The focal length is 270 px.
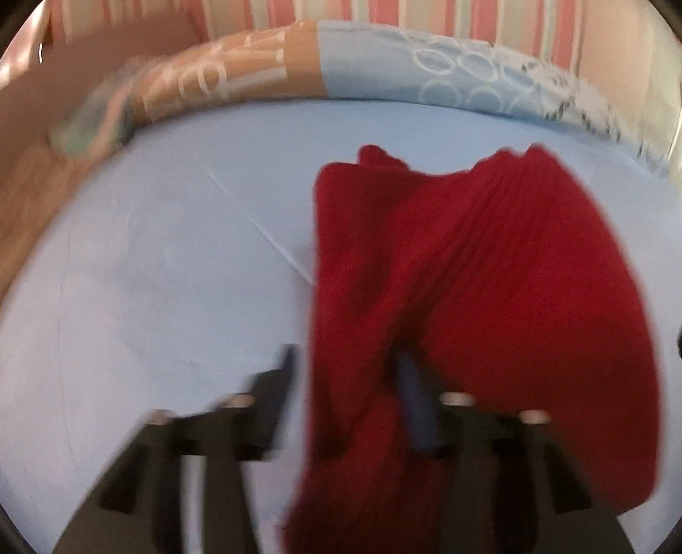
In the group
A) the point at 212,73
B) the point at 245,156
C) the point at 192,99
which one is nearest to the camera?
the point at 245,156

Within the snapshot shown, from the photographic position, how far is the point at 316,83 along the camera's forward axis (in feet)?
1.496

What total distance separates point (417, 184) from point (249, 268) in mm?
141

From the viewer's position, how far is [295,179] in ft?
0.955

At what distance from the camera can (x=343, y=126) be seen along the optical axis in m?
0.387

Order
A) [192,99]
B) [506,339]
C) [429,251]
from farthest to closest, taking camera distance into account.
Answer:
1. [192,99]
2. [429,251]
3. [506,339]

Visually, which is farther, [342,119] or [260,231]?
[342,119]

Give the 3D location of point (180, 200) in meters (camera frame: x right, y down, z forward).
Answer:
(-0.200, -0.095, 0.289)

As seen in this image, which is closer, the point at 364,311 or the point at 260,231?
the point at 364,311

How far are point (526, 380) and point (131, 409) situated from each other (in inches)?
9.35

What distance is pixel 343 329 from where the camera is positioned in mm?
119

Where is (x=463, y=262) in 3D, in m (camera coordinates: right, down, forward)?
(0.061, -0.007, 0.128)

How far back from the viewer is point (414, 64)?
1.343 ft

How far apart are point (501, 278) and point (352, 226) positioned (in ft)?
0.267

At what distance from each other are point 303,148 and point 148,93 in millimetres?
612

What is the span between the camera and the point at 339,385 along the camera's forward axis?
0.108 meters

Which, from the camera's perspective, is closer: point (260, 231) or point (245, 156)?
point (260, 231)

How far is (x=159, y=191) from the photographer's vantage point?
0.313m

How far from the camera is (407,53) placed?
40.5cm

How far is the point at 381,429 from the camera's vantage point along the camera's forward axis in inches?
4.08

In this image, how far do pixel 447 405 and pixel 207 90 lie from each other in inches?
28.33

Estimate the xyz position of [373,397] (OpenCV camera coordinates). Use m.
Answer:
(0.014, 0.051, 0.107)
